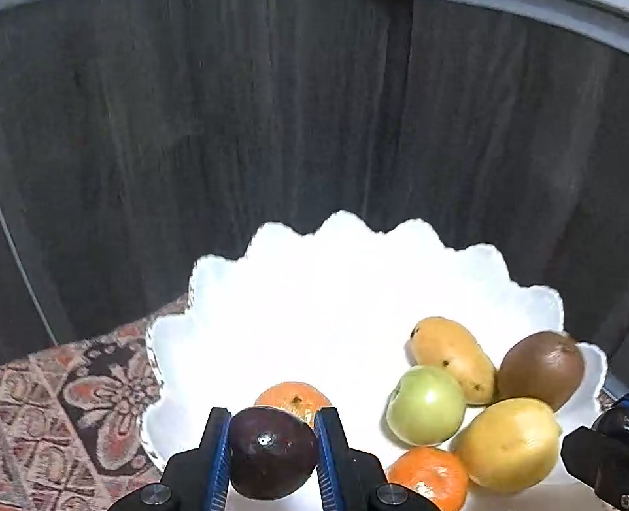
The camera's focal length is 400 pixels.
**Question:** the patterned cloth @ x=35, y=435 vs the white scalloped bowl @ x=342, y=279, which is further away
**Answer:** white scalloped bowl

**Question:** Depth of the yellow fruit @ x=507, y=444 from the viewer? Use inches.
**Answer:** 7.0

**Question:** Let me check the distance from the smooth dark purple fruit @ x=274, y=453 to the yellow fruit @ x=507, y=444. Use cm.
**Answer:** 14.6

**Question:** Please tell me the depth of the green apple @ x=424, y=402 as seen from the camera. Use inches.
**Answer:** 8.0

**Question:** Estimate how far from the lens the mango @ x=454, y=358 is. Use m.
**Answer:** 0.246

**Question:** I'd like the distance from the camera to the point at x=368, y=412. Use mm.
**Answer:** 243

